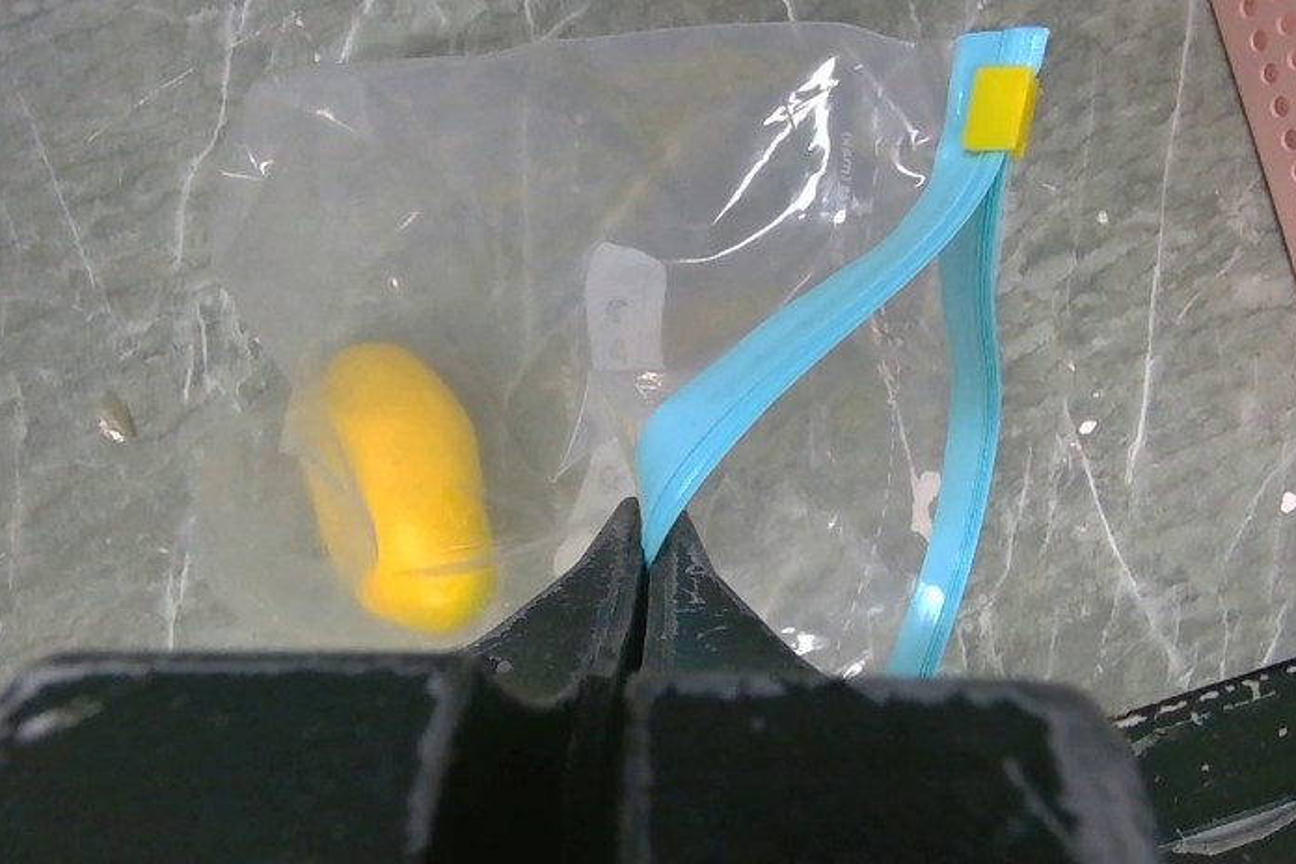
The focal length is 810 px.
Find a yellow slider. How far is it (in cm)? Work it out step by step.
Location: (1000, 108)
Opposite edges: (992, 151), (1011, 65)
Size in pixels = sqrt((1011 - 992)**2 + (151 - 65)**2) = 88 px
True size ~ 1.4 cm
Distance = focal length * true size / size in pixels = 810 * 1.4 / 88 = 12.9 cm
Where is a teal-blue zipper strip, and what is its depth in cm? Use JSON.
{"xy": [797, 334], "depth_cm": 13.2}
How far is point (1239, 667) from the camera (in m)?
0.373
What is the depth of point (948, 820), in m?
0.030
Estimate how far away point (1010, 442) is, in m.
0.361
